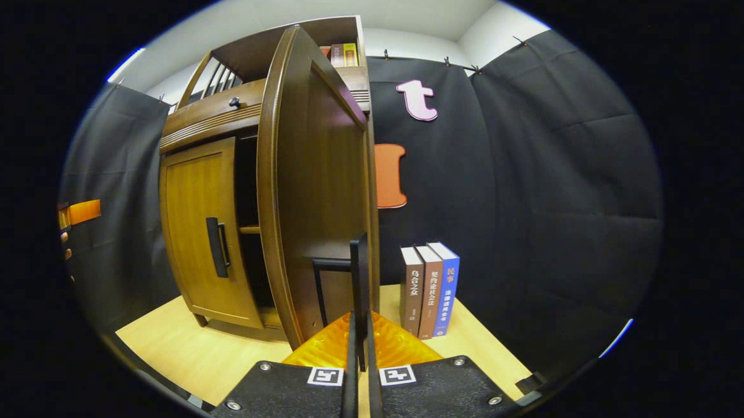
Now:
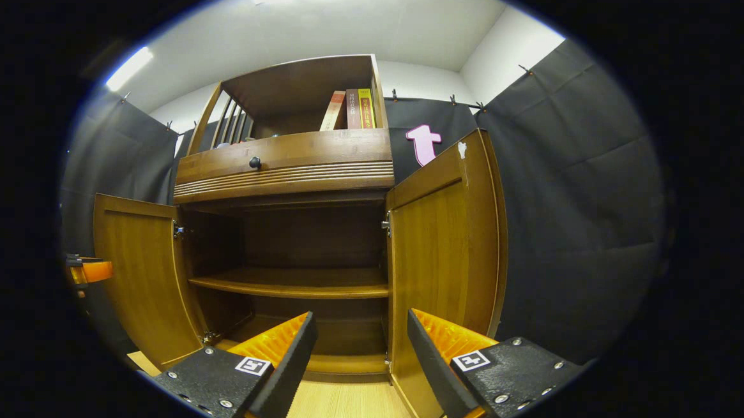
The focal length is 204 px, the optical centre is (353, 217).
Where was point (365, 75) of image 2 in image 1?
[351, 33]
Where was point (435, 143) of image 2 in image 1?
[427, 97]
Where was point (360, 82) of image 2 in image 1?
[346, 39]
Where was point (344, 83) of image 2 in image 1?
[330, 40]
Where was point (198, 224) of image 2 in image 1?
hidden
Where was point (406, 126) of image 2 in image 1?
[397, 80]
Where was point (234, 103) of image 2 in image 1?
[223, 67]
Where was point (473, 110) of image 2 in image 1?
[468, 72]
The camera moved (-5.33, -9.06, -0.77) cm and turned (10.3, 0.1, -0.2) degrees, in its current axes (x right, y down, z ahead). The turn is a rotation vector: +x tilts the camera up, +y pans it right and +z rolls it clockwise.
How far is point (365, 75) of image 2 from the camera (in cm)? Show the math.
In image 1: (351, 33)
Lens distortion: too large to triangulate
Depth by eye ≈ 56.6 cm
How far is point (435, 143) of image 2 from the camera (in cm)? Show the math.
In image 1: (427, 97)
Lens distortion: too large to triangulate
Depth by eye ≈ 96.2 cm
